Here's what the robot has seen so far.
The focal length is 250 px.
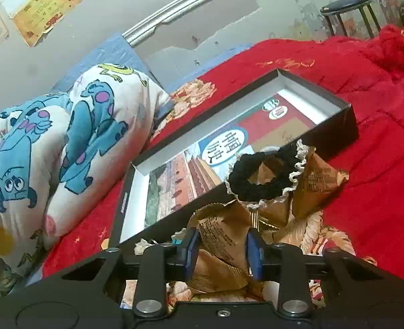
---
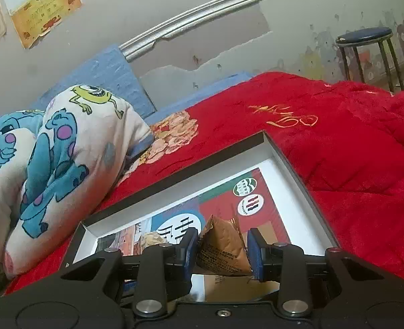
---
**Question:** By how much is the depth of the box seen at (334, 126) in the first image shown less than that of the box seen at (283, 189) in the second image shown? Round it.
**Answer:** 0.03 metres

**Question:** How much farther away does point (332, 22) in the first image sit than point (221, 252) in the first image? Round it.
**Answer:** 1.05 metres

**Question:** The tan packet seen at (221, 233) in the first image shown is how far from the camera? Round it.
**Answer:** 0.14 metres

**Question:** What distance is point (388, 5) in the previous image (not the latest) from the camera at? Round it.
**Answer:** 1.28 metres

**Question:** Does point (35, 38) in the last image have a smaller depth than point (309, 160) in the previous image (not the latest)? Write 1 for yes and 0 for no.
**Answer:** 0

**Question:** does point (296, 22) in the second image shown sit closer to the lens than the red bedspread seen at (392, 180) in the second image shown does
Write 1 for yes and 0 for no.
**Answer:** 0

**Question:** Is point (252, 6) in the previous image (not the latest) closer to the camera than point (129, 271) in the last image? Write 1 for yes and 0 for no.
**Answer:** 0

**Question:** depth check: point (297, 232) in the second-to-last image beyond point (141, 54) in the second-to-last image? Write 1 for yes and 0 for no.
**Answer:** 0

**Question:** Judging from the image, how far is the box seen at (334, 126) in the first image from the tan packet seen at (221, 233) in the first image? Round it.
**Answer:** 0.16 metres

